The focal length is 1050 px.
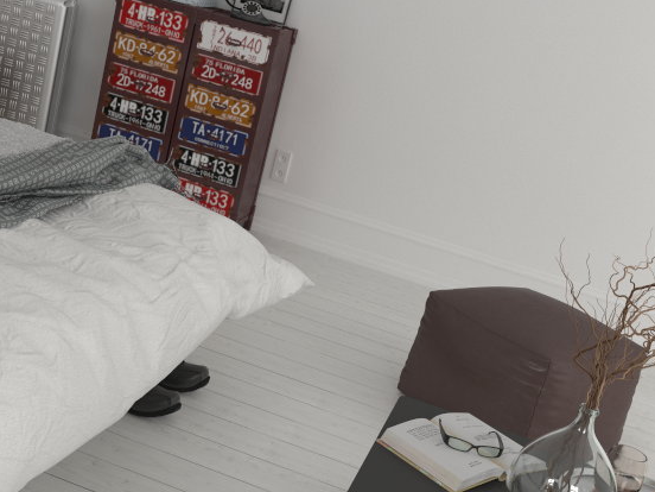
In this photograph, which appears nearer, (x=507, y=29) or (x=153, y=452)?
(x=153, y=452)

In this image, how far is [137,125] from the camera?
182 inches

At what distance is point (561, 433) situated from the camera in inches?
81.0

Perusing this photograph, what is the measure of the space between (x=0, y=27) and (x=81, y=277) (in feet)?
9.20

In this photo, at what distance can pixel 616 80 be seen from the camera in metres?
4.36

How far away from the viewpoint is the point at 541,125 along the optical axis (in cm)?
446

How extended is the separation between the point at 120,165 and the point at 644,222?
240 cm

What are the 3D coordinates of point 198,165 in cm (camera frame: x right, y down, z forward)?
(-56, -35, 459)

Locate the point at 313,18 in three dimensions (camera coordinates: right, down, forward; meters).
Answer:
(-0.06, -0.99, 4.61)

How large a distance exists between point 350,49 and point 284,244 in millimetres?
914

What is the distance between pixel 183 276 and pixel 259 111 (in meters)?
2.01

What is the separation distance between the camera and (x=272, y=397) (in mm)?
3168

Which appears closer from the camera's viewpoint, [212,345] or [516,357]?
[516,357]

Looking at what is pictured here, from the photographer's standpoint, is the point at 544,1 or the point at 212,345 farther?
the point at 544,1

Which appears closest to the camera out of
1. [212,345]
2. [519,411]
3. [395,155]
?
[519,411]

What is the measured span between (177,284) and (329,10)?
2.39 meters

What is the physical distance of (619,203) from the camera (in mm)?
4450

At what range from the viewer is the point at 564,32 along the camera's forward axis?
437cm

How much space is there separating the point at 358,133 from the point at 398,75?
307 mm

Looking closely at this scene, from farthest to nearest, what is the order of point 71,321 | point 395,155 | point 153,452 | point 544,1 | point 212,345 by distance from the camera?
point 395,155, point 544,1, point 212,345, point 153,452, point 71,321

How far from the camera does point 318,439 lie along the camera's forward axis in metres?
2.98

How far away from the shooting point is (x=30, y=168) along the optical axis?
9.21ft

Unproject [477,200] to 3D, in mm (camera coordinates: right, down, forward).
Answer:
(649, -198, 4595)
